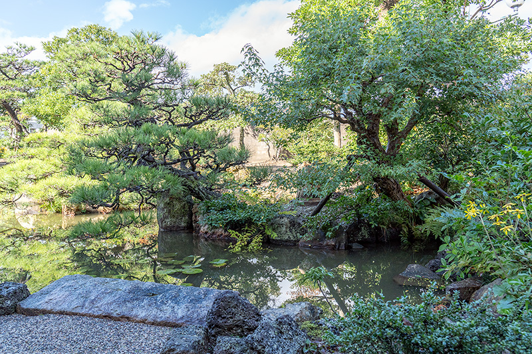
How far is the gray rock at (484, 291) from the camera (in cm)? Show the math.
Endpoints: (470, 299), (500, 283)
Actual size ≈ 25.0 cm
Size in pixels = √((500 − 470)² + (299 − 283)²) = 34 px
Focal length ≈ 320 px
Depth = focal length × actual size / size in pixels = 320 × 25.0 / 34 = 235.3 cm
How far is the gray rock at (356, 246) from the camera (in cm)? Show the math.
Endpoints: (347, 246), (364, 246)
Actual size ≈ 27.5 cm
Size in pixels = 364 − 347 = 17 px
Depth = focal length × actual size / size in pixels = 320 × 27.5 / 17 = 517.6 cm
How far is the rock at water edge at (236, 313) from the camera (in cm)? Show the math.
Endpoints: (206, 315), (260, 315)
Actual size ≈ 33.5 cm
Size in pixels = 260 − 206 = 54 px
Depth = focal length × actual size / size in pixels = 320 × 33.5 / 54 = 198.5 cm
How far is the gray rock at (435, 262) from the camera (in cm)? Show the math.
Endpoints: (429, 269), (446, 252)
Actual size ≈ 28.5 cm
Size in pixels = √((446 − 429)² + (269 − 252)²) = 24 px
Depth = focal length × actual size / size in pixels = 320 × 28.5 / 24 = 380.0 cm
